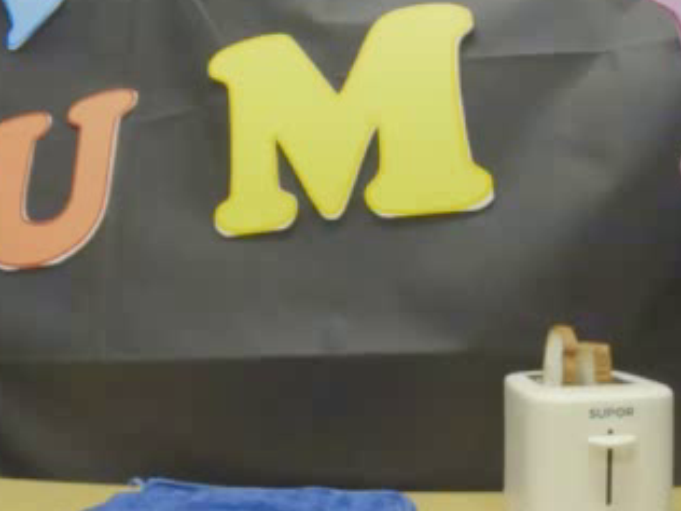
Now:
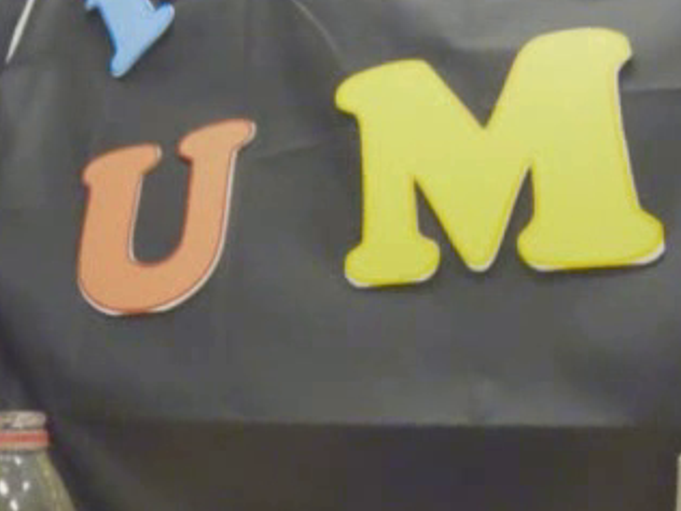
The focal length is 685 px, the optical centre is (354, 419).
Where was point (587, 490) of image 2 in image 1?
[428, 413]
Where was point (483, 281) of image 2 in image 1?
[335, 228]
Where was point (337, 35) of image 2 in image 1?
[213, 11]
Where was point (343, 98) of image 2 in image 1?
[215, 68]
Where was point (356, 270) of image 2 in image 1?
[224, 222]
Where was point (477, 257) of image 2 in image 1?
[330, 208]
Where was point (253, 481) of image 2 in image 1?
[136, 416]
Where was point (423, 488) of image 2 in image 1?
[284, 414]
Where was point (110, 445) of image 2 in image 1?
[7, 388]
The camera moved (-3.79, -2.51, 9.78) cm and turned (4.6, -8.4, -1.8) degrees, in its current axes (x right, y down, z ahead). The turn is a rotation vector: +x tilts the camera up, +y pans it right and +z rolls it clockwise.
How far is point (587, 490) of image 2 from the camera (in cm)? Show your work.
Match in image 1: (428, 413)
Lens distortion: too large to triangulate
Depth ~ 65.9 cm
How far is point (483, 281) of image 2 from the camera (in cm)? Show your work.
Match in image 1: (335, 228)
Lens distortion: too large to triangulate
Depth ~ 70.1 cm
